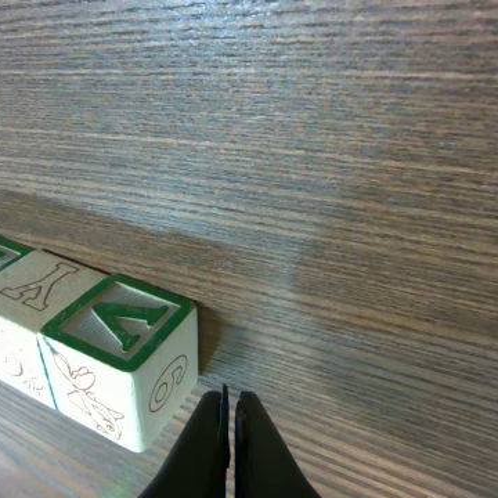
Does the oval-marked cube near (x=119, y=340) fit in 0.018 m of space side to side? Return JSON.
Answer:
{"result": false}
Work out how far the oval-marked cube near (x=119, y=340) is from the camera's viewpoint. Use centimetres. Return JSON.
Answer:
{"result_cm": 10.6}
